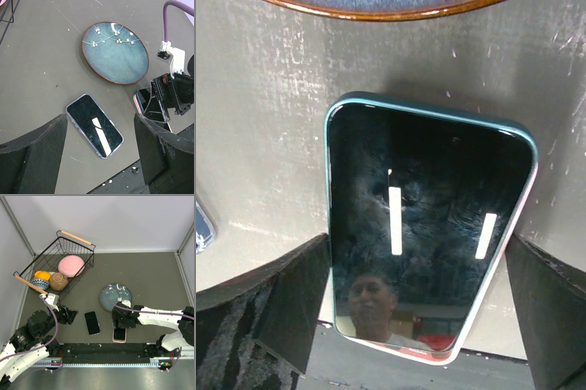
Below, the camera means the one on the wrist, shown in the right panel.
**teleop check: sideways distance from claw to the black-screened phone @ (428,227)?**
Probably 0.4 cm right.

